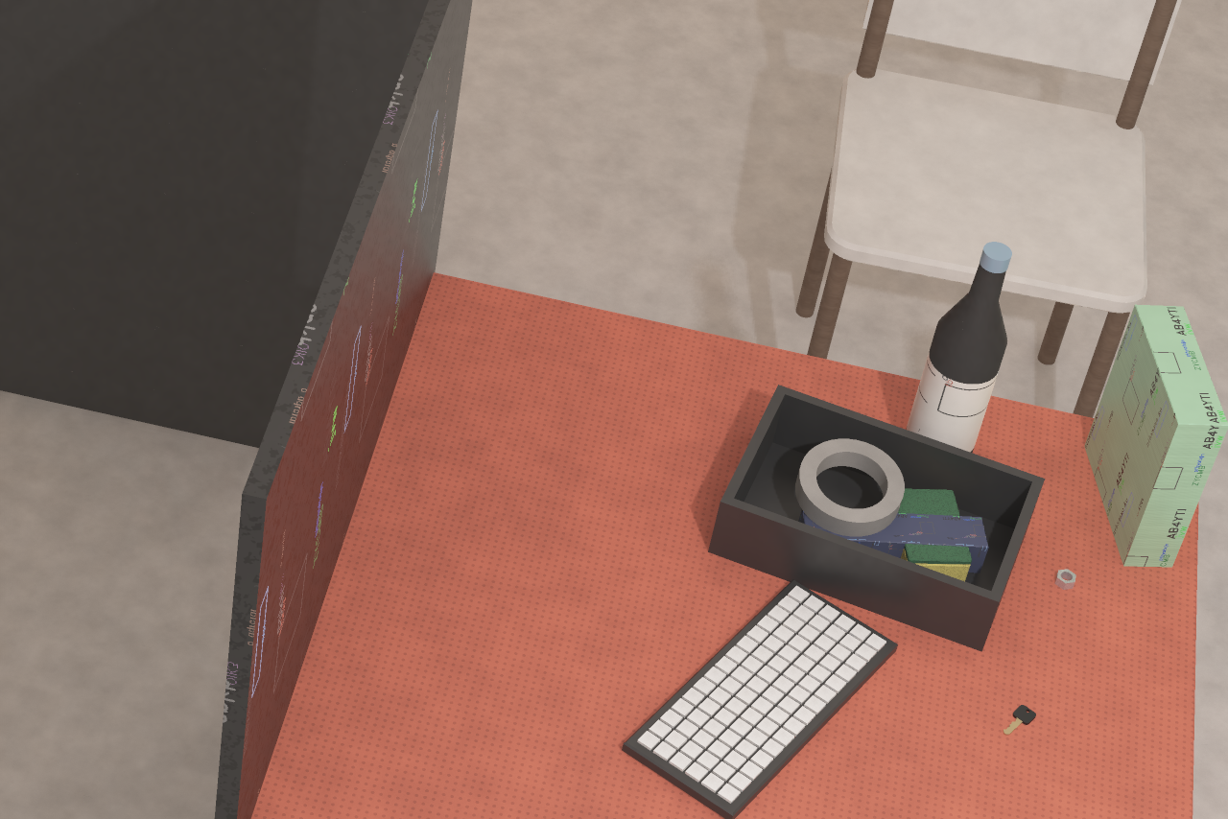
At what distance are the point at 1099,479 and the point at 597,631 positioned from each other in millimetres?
623

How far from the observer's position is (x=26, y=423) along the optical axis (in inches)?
159.60

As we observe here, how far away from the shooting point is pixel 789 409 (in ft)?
10.217

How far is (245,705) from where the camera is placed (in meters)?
2.469

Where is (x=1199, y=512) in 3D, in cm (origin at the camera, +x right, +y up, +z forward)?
(86.2, -15.2, 427.6)

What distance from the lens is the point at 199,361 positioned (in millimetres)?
3988

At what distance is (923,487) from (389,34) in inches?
36.85

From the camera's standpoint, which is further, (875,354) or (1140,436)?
(875,354)

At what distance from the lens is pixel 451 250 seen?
446.0 cm

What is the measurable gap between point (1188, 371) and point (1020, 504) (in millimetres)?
228

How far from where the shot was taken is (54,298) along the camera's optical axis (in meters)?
3.956

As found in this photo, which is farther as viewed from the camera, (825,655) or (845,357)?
(845,357)

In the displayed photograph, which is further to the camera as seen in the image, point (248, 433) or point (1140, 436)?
point (248, 433)

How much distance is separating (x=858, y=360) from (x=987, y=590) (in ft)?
4.931

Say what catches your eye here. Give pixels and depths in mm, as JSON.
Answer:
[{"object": "keyboard", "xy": [760, 700], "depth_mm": 2856}, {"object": "nut", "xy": [1064, 582], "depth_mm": 3050}]

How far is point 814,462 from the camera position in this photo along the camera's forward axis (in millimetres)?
3031

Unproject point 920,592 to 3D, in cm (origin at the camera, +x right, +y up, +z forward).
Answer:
(31.1, -18.6, 295.1)

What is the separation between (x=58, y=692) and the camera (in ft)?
12.172
